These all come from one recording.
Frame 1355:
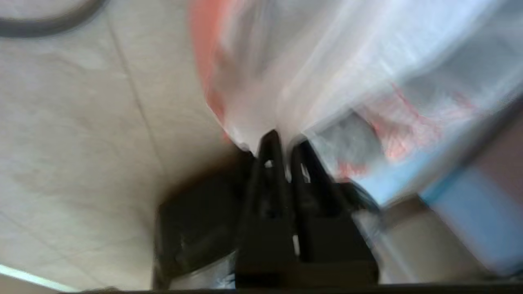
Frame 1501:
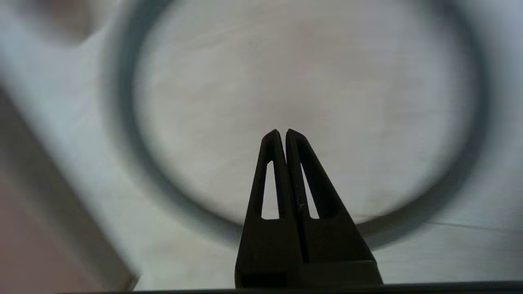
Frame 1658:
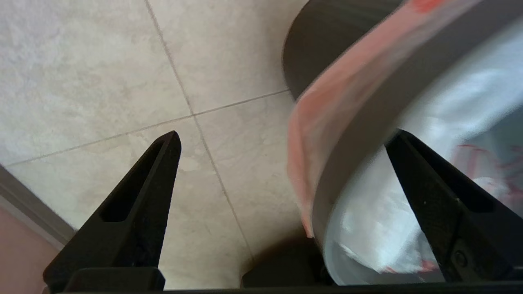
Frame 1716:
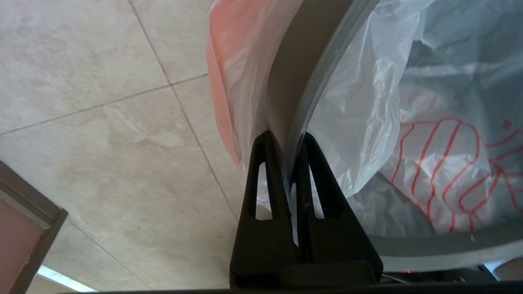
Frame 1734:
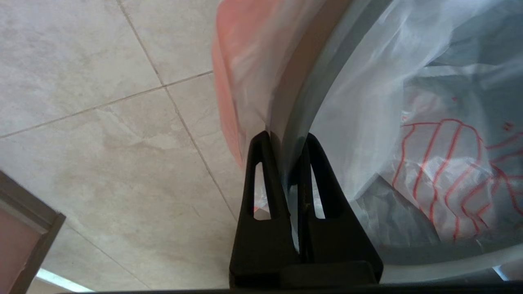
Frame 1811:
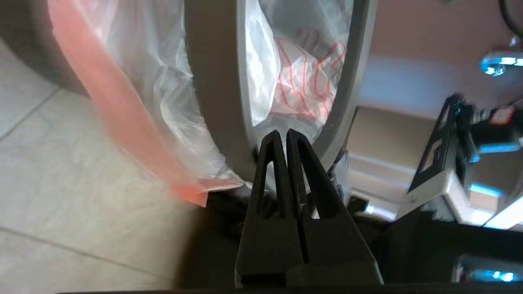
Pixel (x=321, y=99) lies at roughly 27.0 cm from the camera.
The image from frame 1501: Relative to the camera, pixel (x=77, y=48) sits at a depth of 20.6 cm.
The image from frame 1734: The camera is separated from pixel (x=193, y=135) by 42.8 cm.
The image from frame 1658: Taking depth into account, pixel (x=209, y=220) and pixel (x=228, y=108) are 26.6 cm apart.
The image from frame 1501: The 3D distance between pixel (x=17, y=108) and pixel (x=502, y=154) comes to 39.7 cm.
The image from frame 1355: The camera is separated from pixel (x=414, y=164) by 98.4 cm.
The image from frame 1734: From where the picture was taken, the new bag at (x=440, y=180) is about 20.3 cm away.
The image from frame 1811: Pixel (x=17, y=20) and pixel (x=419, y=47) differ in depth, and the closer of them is pixel (x=17, y=20).
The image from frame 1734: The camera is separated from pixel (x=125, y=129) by 40.7 cm.
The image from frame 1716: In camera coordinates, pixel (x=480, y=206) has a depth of 19.3 cm.
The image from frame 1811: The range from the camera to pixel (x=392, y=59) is 116.1 cm.
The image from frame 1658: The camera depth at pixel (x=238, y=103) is 41.5 cm.
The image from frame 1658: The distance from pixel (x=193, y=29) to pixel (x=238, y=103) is 12.3 cm.
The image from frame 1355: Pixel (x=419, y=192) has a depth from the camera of 120.9 cm.
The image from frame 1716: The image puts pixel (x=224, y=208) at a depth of 56.0 cm.
